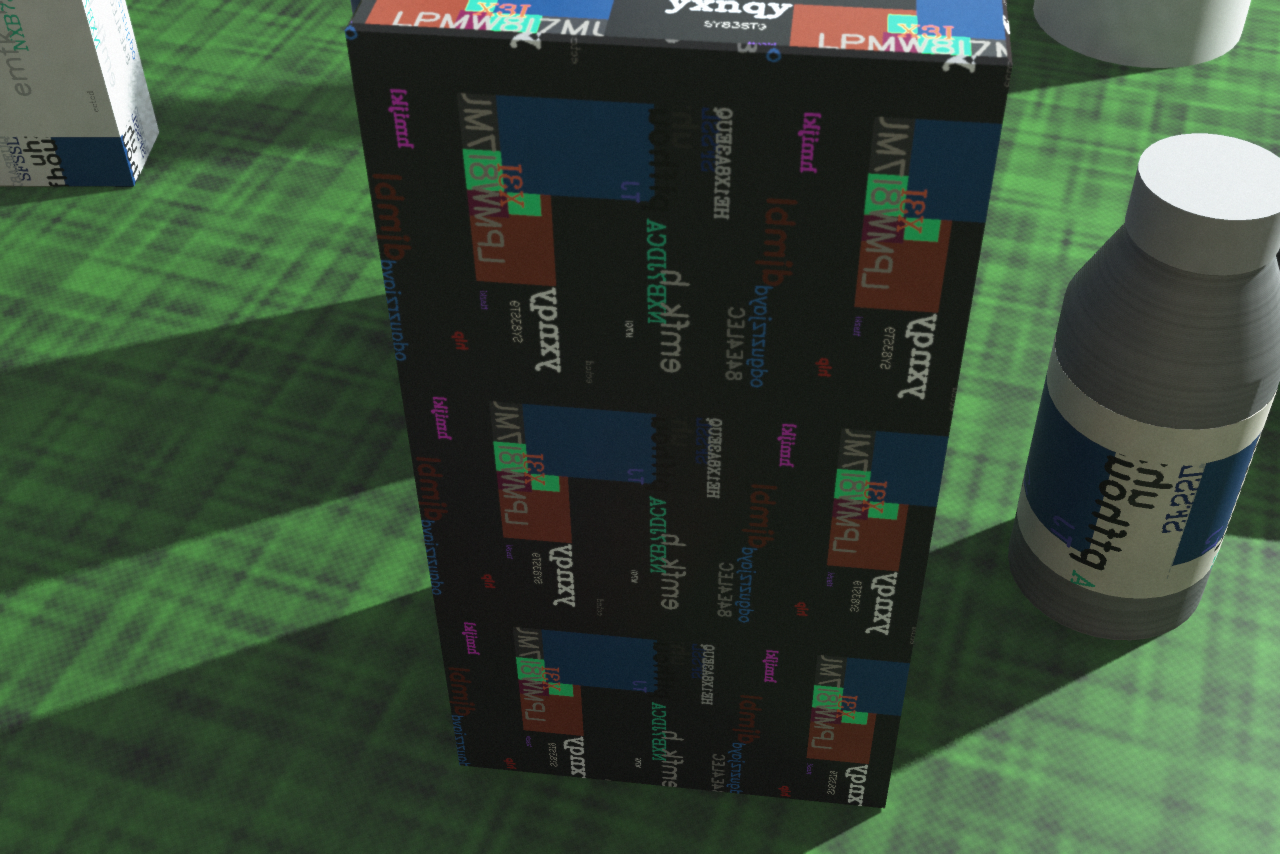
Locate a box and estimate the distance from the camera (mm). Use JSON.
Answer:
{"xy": [680, 363], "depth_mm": 250}

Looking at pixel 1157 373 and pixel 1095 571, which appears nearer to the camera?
pixel 1157 373

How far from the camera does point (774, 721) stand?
31.2 centimetres

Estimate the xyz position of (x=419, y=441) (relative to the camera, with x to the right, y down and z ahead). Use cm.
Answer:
(-3.9, 0.3, 27.0)

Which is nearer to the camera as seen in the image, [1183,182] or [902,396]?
[902,396]

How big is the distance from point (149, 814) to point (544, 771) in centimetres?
8.5

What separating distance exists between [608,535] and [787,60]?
10.2 centimetres

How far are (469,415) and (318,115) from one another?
0.301 m

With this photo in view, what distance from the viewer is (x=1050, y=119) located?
20.74 inches

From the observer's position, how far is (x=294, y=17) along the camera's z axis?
586mm

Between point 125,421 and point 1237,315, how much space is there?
0.284 meters

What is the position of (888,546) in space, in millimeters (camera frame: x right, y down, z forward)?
(44, 21, 273)

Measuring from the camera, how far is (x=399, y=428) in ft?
1.368

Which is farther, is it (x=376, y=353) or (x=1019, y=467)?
(x=376, y=353)

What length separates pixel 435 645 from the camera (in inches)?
14.26

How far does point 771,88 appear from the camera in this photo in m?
0.214

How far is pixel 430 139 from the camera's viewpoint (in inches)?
8.93

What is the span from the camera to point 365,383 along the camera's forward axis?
16.96 inches
